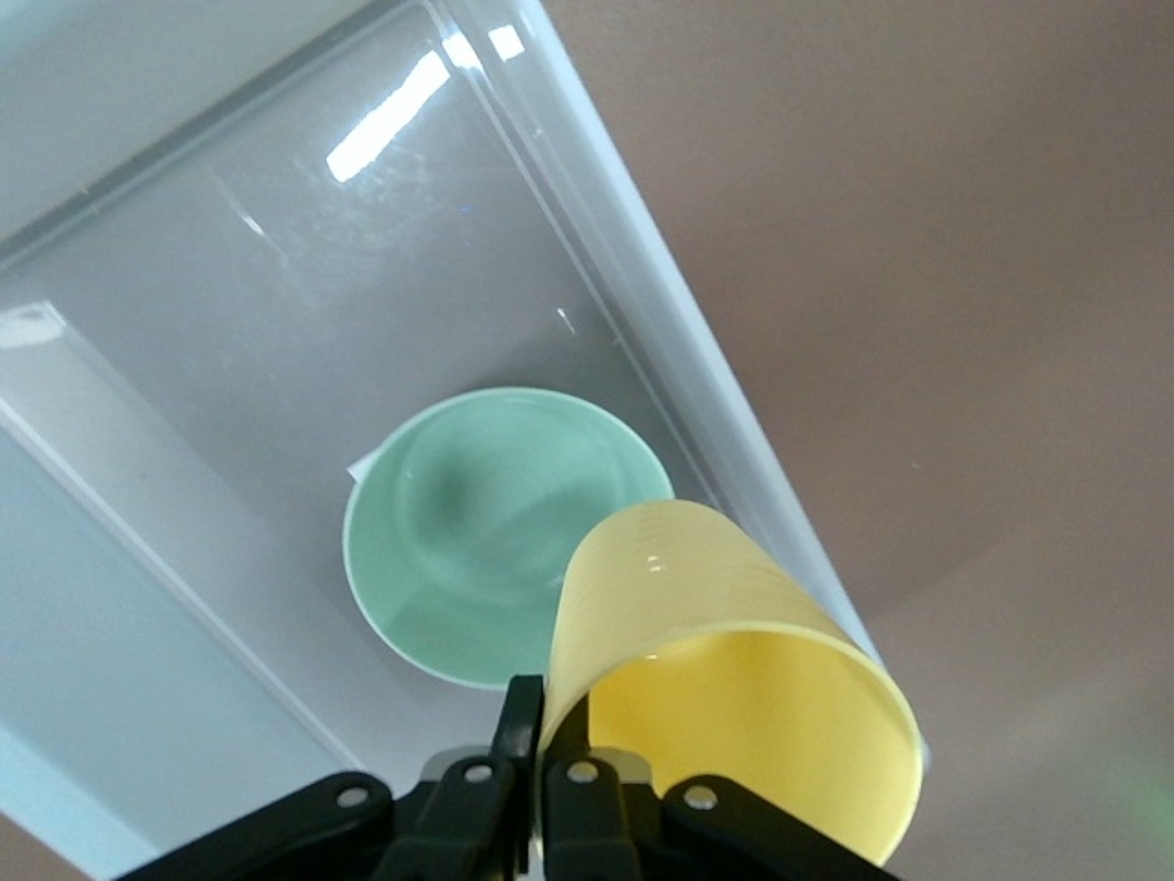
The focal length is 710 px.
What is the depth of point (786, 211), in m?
0.278
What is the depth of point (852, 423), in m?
0.313
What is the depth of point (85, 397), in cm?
26.5
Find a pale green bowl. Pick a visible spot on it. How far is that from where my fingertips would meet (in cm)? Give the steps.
Where the fingertips would meet: pixel (548, 717), depth ≈ 16.4 cm
Pale green bowl: pixel (468, 533), depth ≈ 30.5 cm
Ahead = object depth − fingertip depth = 30.5 − 16.4 = 14.1 cm
Right of the fingertips ≈ -4.3 cm
Down from the fingertips ≈ -2.6 cm
Total distance = √(ahead² + right² + down²) = √(14.1² + (-4.3)² + (-2.6)²) = 15.0 cm
